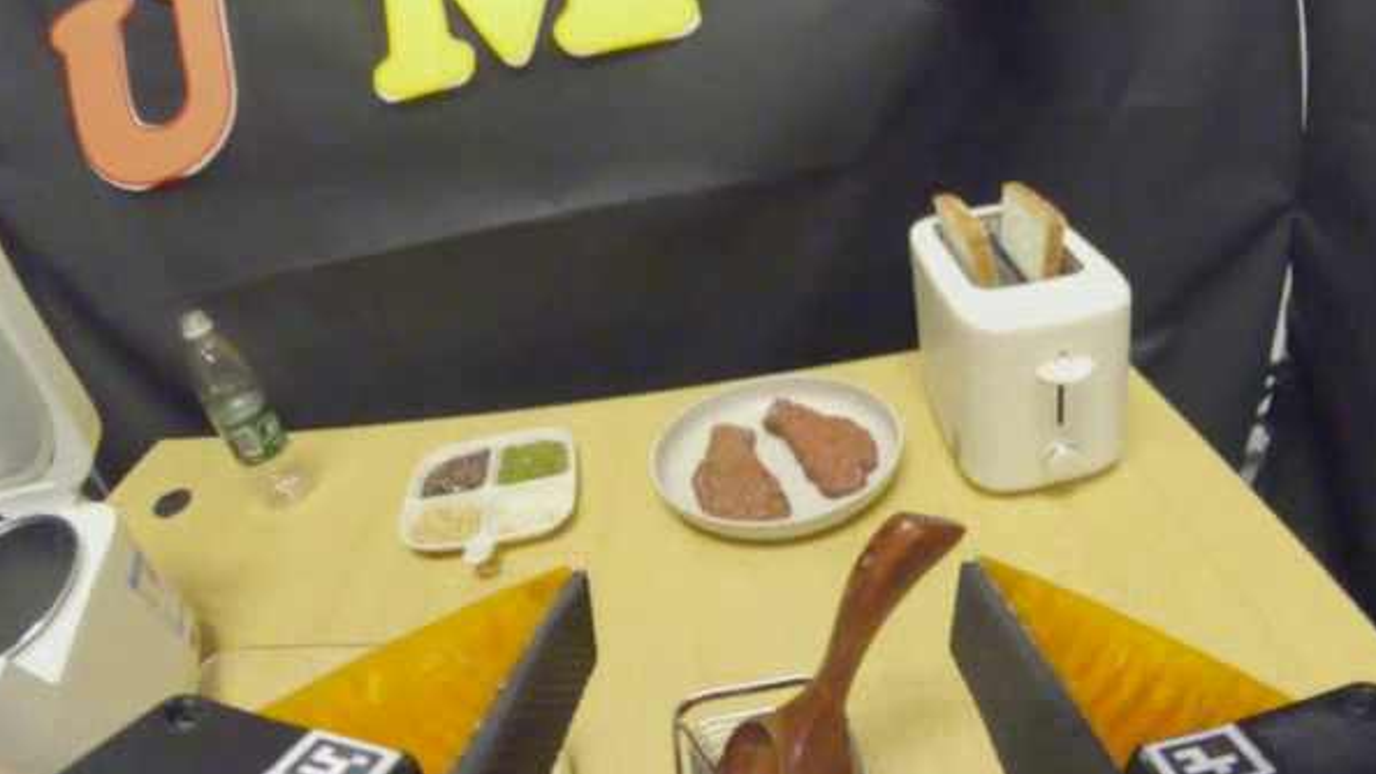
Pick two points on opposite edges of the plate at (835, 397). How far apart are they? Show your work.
Physical span ≈ 20.8 cm
Opposite edges: (655, 474), (903, 443)
Span in pixels = √((903 − 655)² + (474 − 443)²) = 250 px
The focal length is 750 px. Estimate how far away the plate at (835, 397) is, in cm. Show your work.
Distance = focal length × physical span / span in pixels = 750 × 20.8 / 250 = 62.4 cm
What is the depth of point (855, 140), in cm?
78.0
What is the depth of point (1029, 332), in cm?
45.8
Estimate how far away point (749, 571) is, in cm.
49.7
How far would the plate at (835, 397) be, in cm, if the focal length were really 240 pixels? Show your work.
Distance = focal length × physical span / span in pixels = 240 × 20.8 / 250 = 20.0 cm
